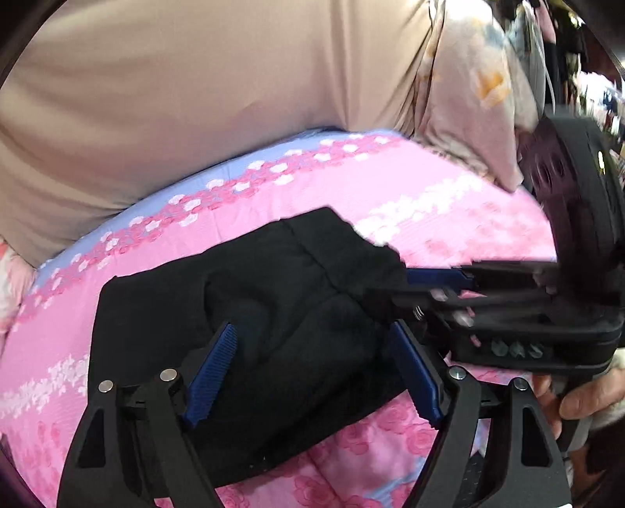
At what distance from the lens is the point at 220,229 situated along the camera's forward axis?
1.165 ft

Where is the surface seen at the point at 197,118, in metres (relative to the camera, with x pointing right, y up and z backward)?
(-0.232, 0.282, -0.380)

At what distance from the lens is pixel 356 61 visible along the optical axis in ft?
1.448

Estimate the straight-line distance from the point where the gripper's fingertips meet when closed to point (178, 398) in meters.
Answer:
0.084

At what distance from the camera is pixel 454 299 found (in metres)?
0.107

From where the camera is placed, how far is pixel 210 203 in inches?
16.19

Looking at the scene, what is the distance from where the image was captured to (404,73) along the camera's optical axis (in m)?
0.504

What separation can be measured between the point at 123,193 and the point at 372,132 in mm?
688

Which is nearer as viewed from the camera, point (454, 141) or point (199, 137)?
point (199, 137)

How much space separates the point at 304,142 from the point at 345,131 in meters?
0.143

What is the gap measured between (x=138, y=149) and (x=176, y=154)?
3.55 inches

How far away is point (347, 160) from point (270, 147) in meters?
0.207

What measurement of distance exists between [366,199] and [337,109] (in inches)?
13.98

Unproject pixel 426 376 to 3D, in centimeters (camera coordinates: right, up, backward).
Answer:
(3.9, -4.1, -7.0)

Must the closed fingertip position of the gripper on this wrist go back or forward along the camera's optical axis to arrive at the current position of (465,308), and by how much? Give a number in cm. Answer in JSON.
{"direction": "back", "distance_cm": 3.0}

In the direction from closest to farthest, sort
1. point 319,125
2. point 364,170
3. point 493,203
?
point 493,203 < point 364,170 < point 319,125

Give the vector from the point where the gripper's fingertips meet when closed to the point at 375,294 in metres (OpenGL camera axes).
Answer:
(0.041, 0.011, -0.021)

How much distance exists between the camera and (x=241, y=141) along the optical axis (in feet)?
1.607

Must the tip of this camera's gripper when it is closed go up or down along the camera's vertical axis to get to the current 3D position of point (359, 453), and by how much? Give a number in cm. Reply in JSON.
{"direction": "down", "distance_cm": 11.5}

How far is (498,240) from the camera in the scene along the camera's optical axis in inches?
10.76

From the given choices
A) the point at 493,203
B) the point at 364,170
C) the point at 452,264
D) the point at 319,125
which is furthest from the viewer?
the point at 319,125

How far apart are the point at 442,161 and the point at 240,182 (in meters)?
0.462

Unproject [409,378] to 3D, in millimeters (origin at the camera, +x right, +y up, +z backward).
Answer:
(39, -48, -82)

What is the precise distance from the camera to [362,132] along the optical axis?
24.56 inches

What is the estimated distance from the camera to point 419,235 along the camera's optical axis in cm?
29.8

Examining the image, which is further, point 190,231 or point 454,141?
point 454,141
